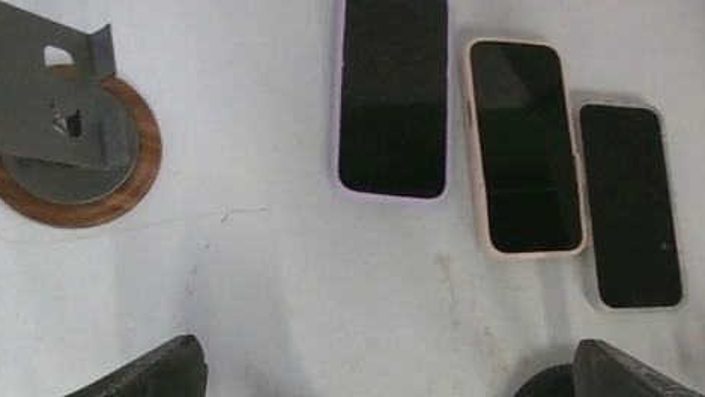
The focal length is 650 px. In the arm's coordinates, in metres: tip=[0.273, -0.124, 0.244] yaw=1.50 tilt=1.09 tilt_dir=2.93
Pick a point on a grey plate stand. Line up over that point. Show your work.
Grey plate stand: at (0, 81)
Going straight down, the gripper lands at: (277, 381)
Offset right in the image: about -0.129 m
Offset up in the image: about 0.118 m
Image right, in the arm's axes = (cos(yaw), sin(yaw)) = (cos(1.50), sin(1.50)) = (0.071, 0.997)
Image up, in the arm's axes = (-sin(yaw), cos(yaw)) = (-0.997, 0.071)
Move = offset right * image right + offset up * image up = -0.129 * (0.071, 0.997) + 0.118 * (-0.997, 0.071) = (-0.127, -0.120) m
Goal = tip + move = (0.273, -0.124) + (-0.127, -0.120) = (0.146, -0.244) m
Distance to move = sqrt((-0.127)^2 + (-0.120)^2) = 0.175 m
Lined up already (within 0.02 m)? 0.175 >= 0.02, so no
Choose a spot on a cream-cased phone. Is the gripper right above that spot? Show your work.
Cream-cased phone: at (523, 145)
Going straight down, the gripper lands at: (277, 381)
Offset right in the image: about 0.155 m
Offset up in the image: about 0.156 m
Image right, in the arm's axes = (cos(yaw), sin(yaw)) = (cos(1.50), sin(1.50)) = (0.071, 0.997)
Image up, in the arm's axes = (-sin(yaw), cos(yaw)) = (-0.997, 0.071)
Move = offset right * image right + offset up * image up = 0.155 * (0.071, 0.997) + 0.156 * (-0.997, 0.071) = (-0.145, 0.166) m
Goal = tip + move = (0.273, -0.124) + (-0.145, 0.166) = (0.128, 0.042) m
Distance to move = sqrt((-0.145)^2 + 0.166^2) = 0.220 m
Lined up (within 0.02 m)? 0.220 >= 0.02, so no
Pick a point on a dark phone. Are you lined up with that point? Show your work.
Dark phone: at (630, 206)
Going straight down, the gripper lands at: (277, 381)
Offset right in the image: about 0.238 m
Offset up in the image: about 0.121 m
Image right, in the arm's axes = (cos(yaw), sin(yaw)) = (cos(1.50), sin(1.50)) = (0.071, 0.997)
Image up, in the arm's axes = (-sin(yaw), cos(yaw)) = (-0.997, 0.071)
Move = offset right * image right + offset up * image up = 0.238 * (0.071, 0.997) + 0.121 * (-0.997, 0.071) = (-0.104, 0.246) m
Goal = tip + move = (0.273, -0.124) + (-0.104, 0.246) = (0.169, 0.122) m
Distance to move = sqrt((-0.104)^2 + 0.246^2) = 0.267 m
Lined up (within 0.02 m)? 0.267 >= 0.02, so no
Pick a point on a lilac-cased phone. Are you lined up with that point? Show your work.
Lilac-cased phone: at (393, 84)
Going straight down, the gripper lands at: (277, 381)
Offset right in the image: about 0.065 m
Offset up in the image: about 0.186 m
Image right, in the arm's axes = (cos(yaw), sin(yaw)) = (cos(1.50), sin(1.50)) = (0.071, 0.997)
Image up, in the arm's axes = (-sin(yaw), cos(yaw)) = (-0.997, 0.071)
Move = offset right * image right + offset up * image up = 0.065 * (0.071, 0.997) + 0.186 * (-0.997, 0.071) = (-0.181, 0.078) m
Goal = tip + move = (0.273, -0.124) + (-0.181, 0.078) = (0.092, -0.046) m
Distance to move = sqrt((-0.181)^2 + 0.078^2) = 0.197 m
Lined up (within 0.02 m)? 0.197 >= 0.02, so no
